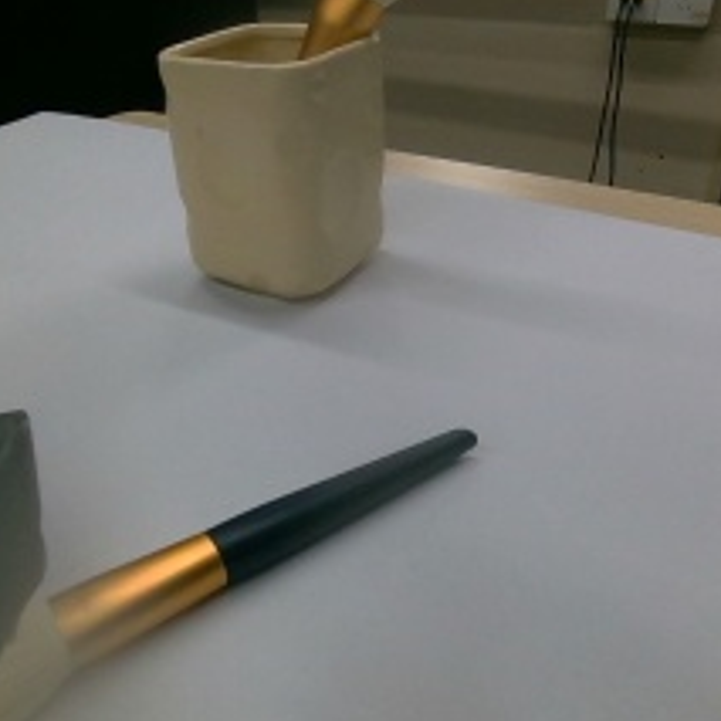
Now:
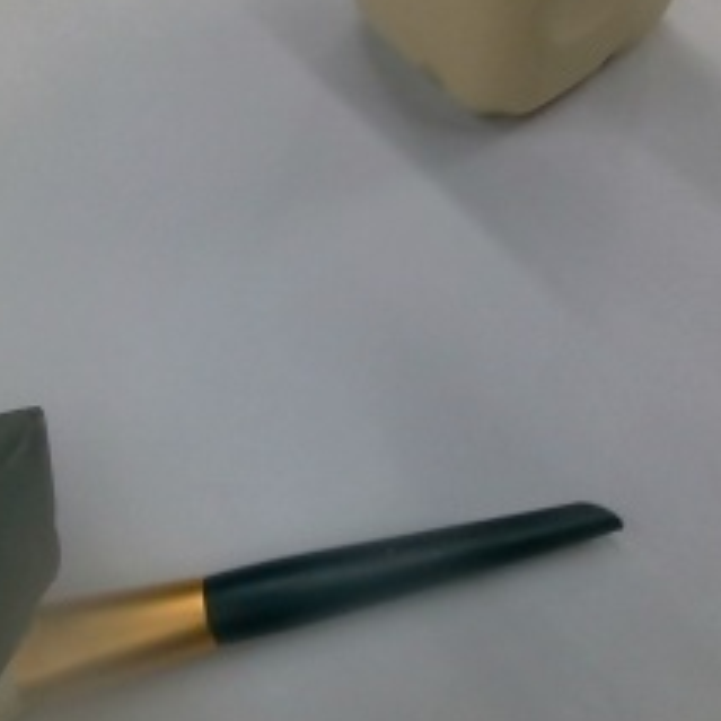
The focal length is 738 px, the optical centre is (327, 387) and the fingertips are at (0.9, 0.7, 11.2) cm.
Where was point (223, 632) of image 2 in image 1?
[230, 556]
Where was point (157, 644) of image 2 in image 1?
[177, 580]
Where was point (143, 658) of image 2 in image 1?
[167, 598]
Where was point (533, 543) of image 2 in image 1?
[426, 460]
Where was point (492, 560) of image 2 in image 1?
[405, 482]
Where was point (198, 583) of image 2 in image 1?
[198, 535]
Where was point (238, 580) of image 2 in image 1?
[236, 521]
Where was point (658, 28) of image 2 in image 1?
[379, 254]
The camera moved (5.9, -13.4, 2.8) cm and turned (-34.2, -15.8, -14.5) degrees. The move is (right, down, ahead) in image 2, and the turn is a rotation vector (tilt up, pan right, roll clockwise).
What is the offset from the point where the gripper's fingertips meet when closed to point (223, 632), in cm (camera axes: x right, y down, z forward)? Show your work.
In image 1: (230, 556)
Lens distortion: small
With the camera's turn undone = (230, 556) rotated by (34.2, 15.8, 14.5) degrees = (458, 97)
Shift in y = 97 - 632 = -535 px
Pixels from centre = 97 - 387 = -290 px
Depth = (focal length * move down - pixels from centre * move ahead) / shift = (738 * (-13.4) - (-290) * 2.8) / (-535) = (-9889.2 - (-812)) / (-535) = -9077.2 / (-535) = 17.0 cm
Right of the camera = (x - centre x) * depth / focal length = (223 - 327) * 17.0 / 738 = -2.4 cm
Down from the camera = (y - centre y) * depth / focal length = (632 - 387) * 17.0 / 738 = 5.6 cm
Offset = (right, down, depth) - fingertips = (-2.4, 5.6, 17.0) - (0.9, 0.7, 11.2) = (-3.3, 4.9, 5.8) cm
Would closing now pinch that exact spot? no
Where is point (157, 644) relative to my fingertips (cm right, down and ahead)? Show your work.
In image 1: (177, 580)
Lens distortion: small
With the camera's turn undone = (177, 580) rotated by (34.2, 15.8, 14.5) degrees = (399, 109)
Shift in y = 109 - 644 = -535 px
Pixels from centre = 109 - 387 = -278 px
Depth = (focal length * move down - pixels from centre * move ahead) / shift = (738 * (-13.4) - (-278) * 2.8) / (-535) = (-9889.2 - (-778.4)) / (-535) = -9110.8 / (-535) = 17.0 cm
Right of the camera = (x - centre x) * depth / focal length = (157 - 327) * 17.0 / 738 = -3.9 cm
Down from the camera = (y - centre y) * depth / focal length = (644 - 387) * 17.0 / 738 = 5.9 cm
Offset = (right, down, depth) - fingertips = (-3.9, 5.9, 17.0) - (0.9, 0.7, 11.2) = (-4.8, 5.2, 5.8) cm
Would closing now pinch that exact spot? no
